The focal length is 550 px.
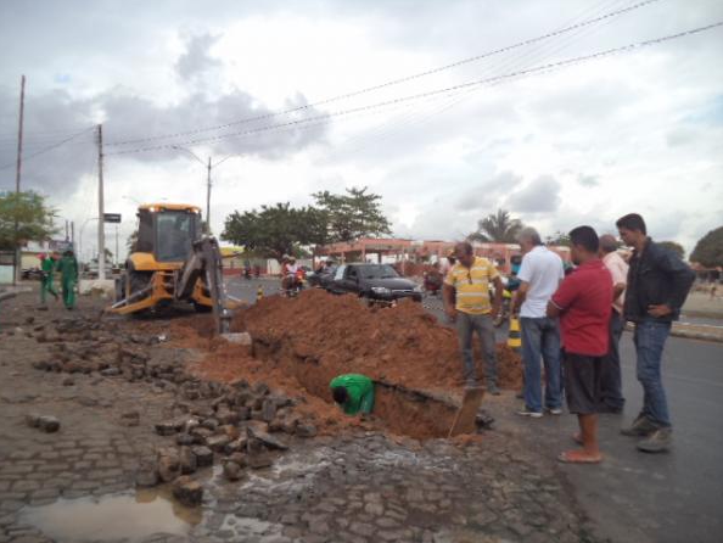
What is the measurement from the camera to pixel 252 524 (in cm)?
350

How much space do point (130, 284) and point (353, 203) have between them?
3803 centimetres

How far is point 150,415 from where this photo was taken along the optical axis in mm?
5948

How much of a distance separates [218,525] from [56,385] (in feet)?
15.8

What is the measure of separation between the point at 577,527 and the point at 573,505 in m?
0.32

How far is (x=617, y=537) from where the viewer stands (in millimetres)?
3367

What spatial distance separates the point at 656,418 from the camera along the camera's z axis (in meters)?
5.00

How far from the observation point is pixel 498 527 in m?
3.47

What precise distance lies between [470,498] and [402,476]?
1.81ft

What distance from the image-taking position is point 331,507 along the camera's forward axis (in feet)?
12.1

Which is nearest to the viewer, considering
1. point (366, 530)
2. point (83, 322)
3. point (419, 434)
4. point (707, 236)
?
point (366, 530)

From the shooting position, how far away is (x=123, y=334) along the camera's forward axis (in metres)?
12.1

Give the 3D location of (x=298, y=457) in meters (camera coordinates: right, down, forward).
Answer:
(-0.53, 1.58, 4.68)

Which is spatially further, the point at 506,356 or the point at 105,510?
the point at 506,356

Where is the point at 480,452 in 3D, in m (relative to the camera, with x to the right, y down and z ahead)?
(1.03, 1.57, 4.76)

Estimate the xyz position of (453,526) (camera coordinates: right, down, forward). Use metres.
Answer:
(0.58, 1.61, 3.47)

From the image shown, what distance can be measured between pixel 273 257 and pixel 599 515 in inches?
2140

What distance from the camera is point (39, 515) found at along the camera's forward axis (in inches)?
141

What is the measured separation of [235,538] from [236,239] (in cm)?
5280

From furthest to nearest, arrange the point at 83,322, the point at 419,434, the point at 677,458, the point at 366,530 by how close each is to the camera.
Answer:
the point at 83,322 > the point at 419,434 > the point at 677,458 > the point at 366,530

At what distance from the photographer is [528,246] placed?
6145 millimetres

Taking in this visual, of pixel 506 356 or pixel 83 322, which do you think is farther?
pixel 83 322
